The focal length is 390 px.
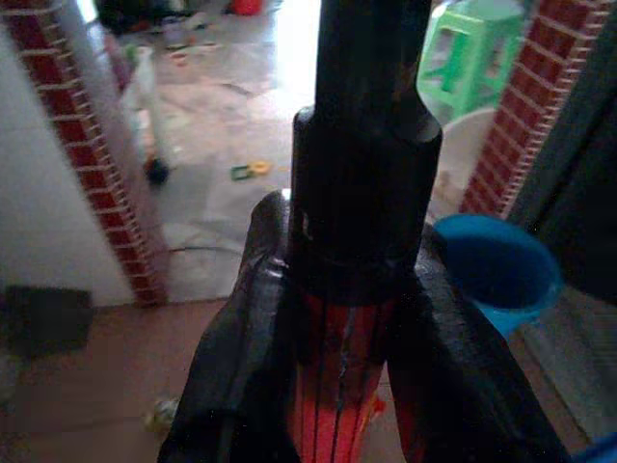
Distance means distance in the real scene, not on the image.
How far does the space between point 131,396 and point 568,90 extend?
1.127 meters

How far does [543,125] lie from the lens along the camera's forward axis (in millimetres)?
862

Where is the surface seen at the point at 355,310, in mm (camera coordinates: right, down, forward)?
(8, 14, 69)

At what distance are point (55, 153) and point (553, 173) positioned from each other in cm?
107.8

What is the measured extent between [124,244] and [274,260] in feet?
2.885

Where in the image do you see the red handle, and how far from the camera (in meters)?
(340, 386), 0.085 meters

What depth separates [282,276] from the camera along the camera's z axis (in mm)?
71

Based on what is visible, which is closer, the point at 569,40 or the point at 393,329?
the point at 393,329

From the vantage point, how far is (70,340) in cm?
92.6

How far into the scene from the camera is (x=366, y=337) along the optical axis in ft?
0.247

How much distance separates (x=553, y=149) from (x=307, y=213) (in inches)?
40.54

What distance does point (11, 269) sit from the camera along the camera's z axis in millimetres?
885

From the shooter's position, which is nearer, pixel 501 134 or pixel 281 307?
pixel 281 307

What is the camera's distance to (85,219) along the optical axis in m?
0.811

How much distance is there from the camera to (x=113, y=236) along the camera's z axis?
83.9 cm

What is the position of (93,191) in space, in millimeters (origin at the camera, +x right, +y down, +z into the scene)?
(-421, -74, 752)

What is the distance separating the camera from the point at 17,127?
65.8 cm

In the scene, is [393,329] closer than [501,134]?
Yes
